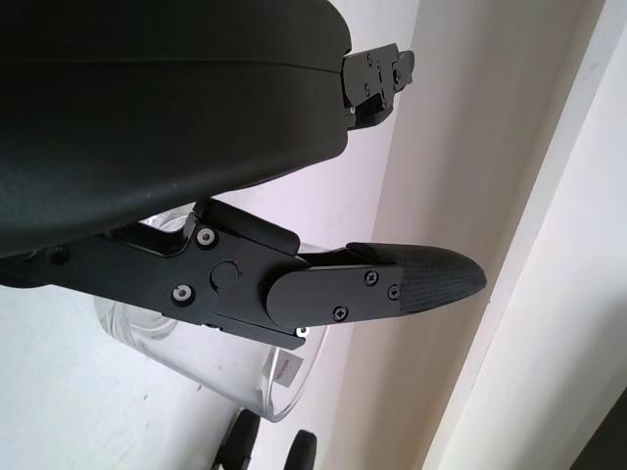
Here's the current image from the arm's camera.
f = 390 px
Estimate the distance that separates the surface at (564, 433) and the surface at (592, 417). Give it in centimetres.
approximately 5.2 cm

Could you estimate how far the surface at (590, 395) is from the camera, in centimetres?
approximately 56.1 cm

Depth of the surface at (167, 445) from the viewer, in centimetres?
approximately 27.5 cm

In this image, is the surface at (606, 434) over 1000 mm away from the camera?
no

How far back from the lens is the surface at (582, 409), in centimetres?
approximately 57.4 cm

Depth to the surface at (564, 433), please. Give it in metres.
approximately 0.597 m

